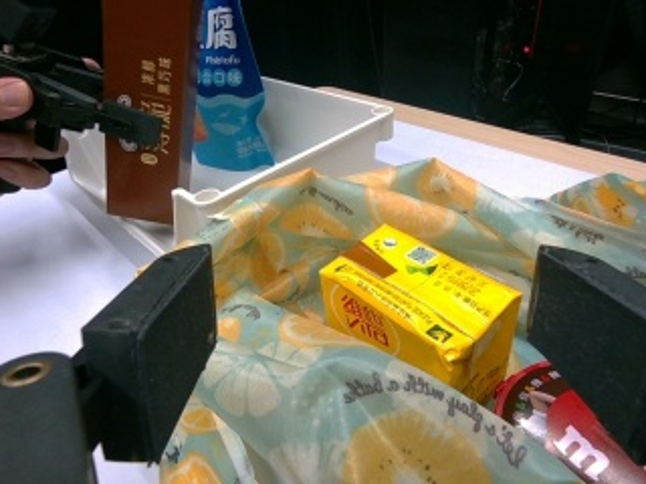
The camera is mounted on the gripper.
Input: For this image, is pixel 624,426 less than 10 cm away from the camera? Answer yes or no.
Output: yes
Input: Give me the range from the camera to the red wrapped sweet seen at 572,432.
Output: 13.6 cm
Input: Give me the range from the camera to the yellow carton seen at 420,303.
Output: 14.9 cm
Input: How far does pixel 184,263 lie from the point of view of this shot?
Output: 8.7 cm
Input: ok so pixel 560,319 and pixel 463,245, which one is further away from the camera in this shot
Output: pixel 463,245
Input: Check: pixel 9,111 nearer than 70 cm to camera? Answer yes or no.
Output: yes
Input: Is pixel 412,101 more than 100 cm from where the picture was taken? Answer yes or no.
Output: yes
Input: What's the range from the camera to pixel 521,261?
Output: 23.8 cm
